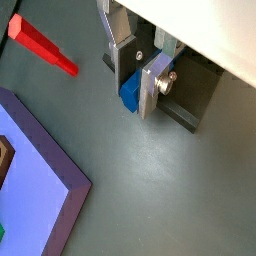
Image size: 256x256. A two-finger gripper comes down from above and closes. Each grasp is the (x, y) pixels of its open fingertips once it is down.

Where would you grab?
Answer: [[31, 64], [46, 24]]

